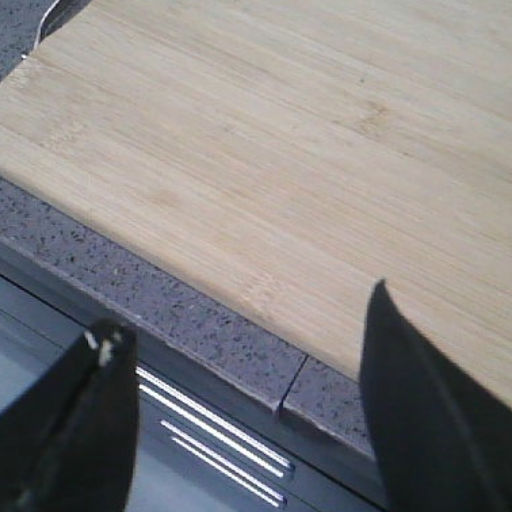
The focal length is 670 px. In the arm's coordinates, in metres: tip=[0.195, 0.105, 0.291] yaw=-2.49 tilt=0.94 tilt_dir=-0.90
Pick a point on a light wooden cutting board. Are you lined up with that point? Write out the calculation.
Light wooden cutting board: at (324, 122)
Spot straight below the gripper: (262, 506)
Error right in the image ≈ 0.039 m
Error up in the image ≈ 0.178 m
Image right, in the arm's axes = (cos(yaw), sin(yaw)) = (cos(-2.49), sin(-2.49)) = (-0.795, -0.606)
Image up, in the arm's axes = (-sin(yaw), cos(yaw)) = (0.606, -0.795)
Move = error right × image right + error up × image up = 0.039 × (-0.795, -0.606) + 0.178 × (0.606, -0.795) = (0.077, -0.165) m
New position = tip + move = (0.195, 0.105) + (0.077, -0.165) = (0.272, -0.060) m
Length of the move = √(0.077² + (-0.165)²) = 0.182 m
Lined up (within 0.02 m)? 0.182 ≥ 0.02, so no
